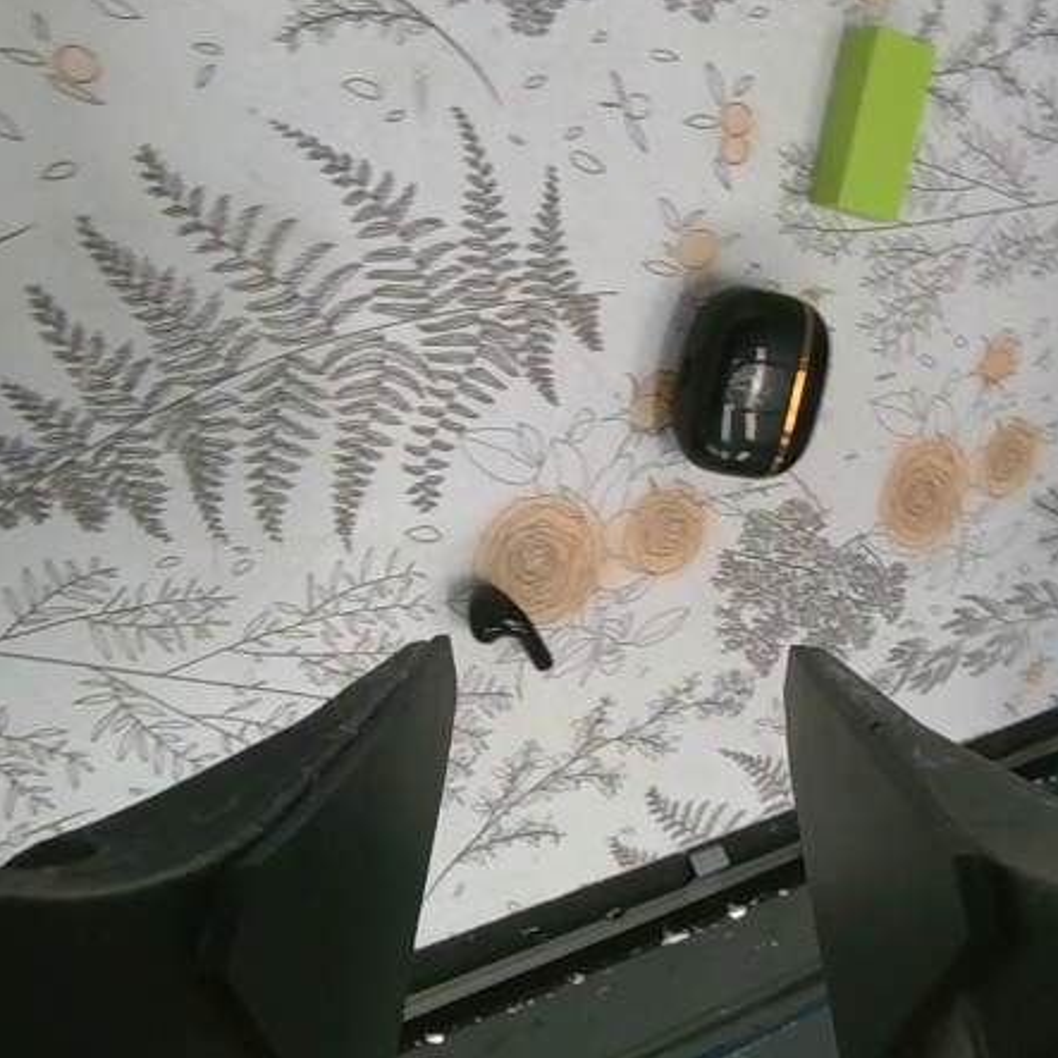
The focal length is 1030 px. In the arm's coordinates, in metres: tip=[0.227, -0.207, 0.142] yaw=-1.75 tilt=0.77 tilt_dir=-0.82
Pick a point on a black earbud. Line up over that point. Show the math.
Black earbud: at (495, 614)
Spot straight below the gripper: (357, 485)
Gap right in the image ≈ 0.031 m
Gap up in the image ≈ -0.036 m
Image right, in the arm's axes = (cos(yaw), sin(yaw)) = (cos(-1.75), sin(-1.75)) = (-0.178, -0.984)
Image up, in the arm's axes = (-sin(yaw), cos(yaw)) = (0.984, -0.178)
Move = gap right × image right + gap up × image up = 0.031 × (-0.178, -0.984) + (-0.036) × (0.984, -0.178) = (-0.041, -0.024) m
Goal = tip + move = (0.227, -0.207) + (-0.041, -0.024) = (0.186, -0.231) m
Length of the move = √((-0.041)² + (-0.024)²) = 0.048 m
Lined up to begin with (within 0.02 m)? 0.048 ≥ 0.02, so no
